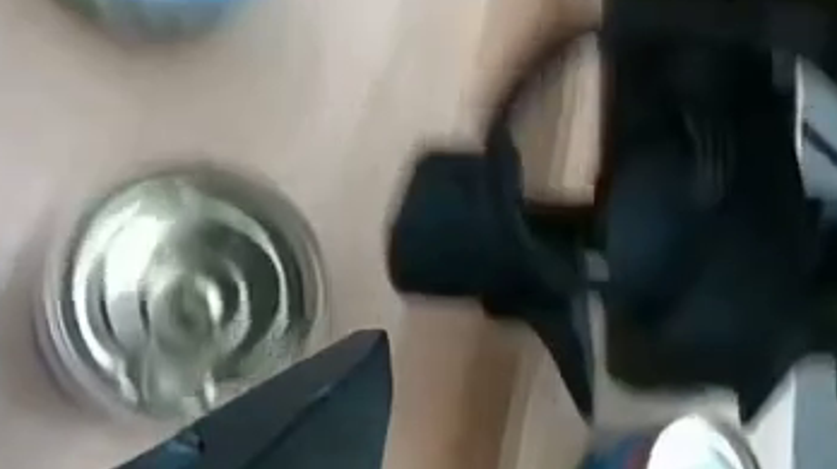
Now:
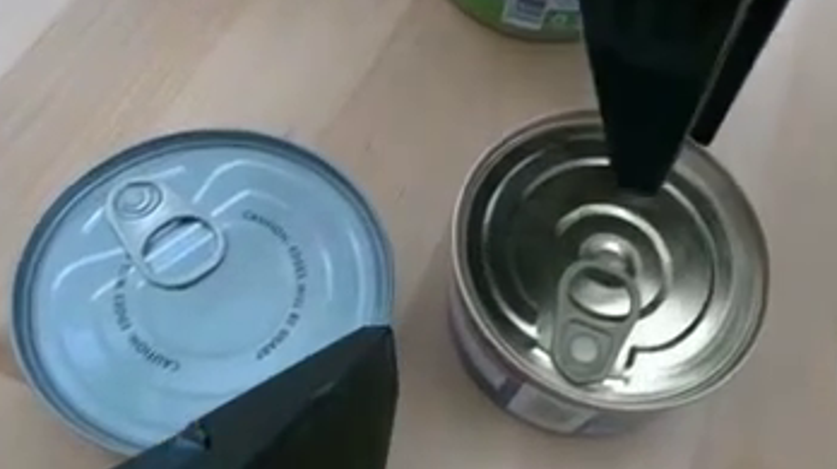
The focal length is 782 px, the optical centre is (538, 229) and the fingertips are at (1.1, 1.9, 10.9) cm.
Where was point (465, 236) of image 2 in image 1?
[58, 284]
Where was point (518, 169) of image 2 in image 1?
[114, 221]
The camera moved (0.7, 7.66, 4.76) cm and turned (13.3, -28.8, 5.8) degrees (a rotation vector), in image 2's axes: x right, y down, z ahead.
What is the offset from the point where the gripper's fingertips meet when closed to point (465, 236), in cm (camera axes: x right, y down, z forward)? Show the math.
Match in image 1: (58, 284)
Lens distortion: small
With the camera's turn undone = (58, 284) rotated by (-13.3, 28.8, -5.8) degrees = (507, 479)
Disparity in y = 479 - 236 = 243 px
Pixels from centre = 479 - 229 = 250 px
Depth = (focal length · move down - pixels from centre · move ahead) / disparity = (782 · 7.66 - 250 · 4.76) / 243 = (5990.12 - 1190) / 243 = 4800.12 / 243 = 19.8 cm
Right of the camera = (x - centre x) · depth / focal length = (465 - 538) · 19.8 / 782 = -1.8 cm
Down from the camera = (y - centre y) · depth / focal length = (236 - 229) · 19.8 / 782 = 0.2 cm
From the fingertips = (right, down, depth) - fingertips = (-1.8, 0.2, 19.8) - (1.1, 1.9, 10.9) = (-2.9, -1.7, 8.9) cm
Between the fingers? no
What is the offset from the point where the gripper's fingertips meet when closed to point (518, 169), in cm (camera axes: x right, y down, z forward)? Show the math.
Match in image 1: (114, 221)
Lens distortion: small
With the camera's turn undone = (114, 221) rotated by (-13.3, 28.8, -5.8) degrees = (548, 419)
Disparity in y = 419 - 169 = 250 px
Pixels from centre = 419 - 229 = 190 px
Depth = (focal length · move down - pixels from centre · move ahead) / disparity = (782 · 7.66 - 190 · 4.76) / 250 = (5990.12 - 904.4) / 250 = 5085.72 / 250 = 20.3 cm
Right of the camera = (x - centre x) · depth / focal length = (518 - 538) · 20.3 / 782 = -0.5 cm
Down from the camera = (y - centre y) · depth / focal length = (169 - 229) · 20.3 / 782 = -1.6 cm
From the fingertips = (right, down, depth) - fingertips = (-0.5, -1.6, 20.3) - (1.1, 1.9, 10.9) = (-1.6, -3.5, 9.4) cm
Between the fingers? no
